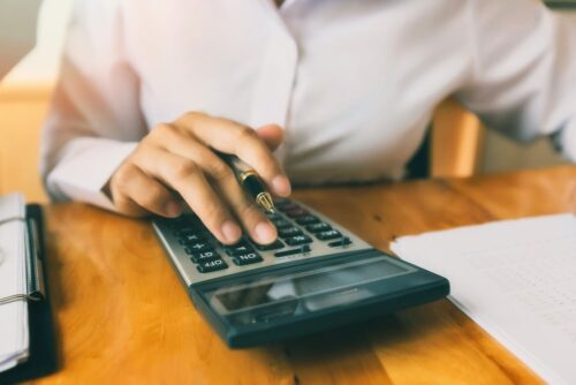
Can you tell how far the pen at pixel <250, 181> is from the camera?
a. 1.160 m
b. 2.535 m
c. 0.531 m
c. 0.531 m
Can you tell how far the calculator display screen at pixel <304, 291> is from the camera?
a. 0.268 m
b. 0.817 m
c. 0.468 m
c. 0.468 m
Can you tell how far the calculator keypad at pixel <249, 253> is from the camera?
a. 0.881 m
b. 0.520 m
b. 0.520 m
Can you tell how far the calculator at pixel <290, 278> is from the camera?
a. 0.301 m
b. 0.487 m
b. 0.487 m
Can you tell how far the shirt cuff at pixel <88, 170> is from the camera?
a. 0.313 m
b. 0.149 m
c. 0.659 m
c. 0.659 m
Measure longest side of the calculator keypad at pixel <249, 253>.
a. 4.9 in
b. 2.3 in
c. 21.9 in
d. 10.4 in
a. 4.9 in
